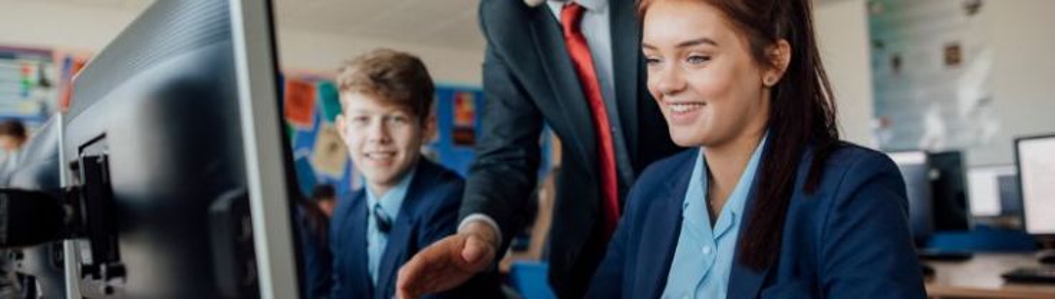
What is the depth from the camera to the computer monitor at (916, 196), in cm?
275.6
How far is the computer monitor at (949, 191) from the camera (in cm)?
288.7
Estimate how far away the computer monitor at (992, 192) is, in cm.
339.6
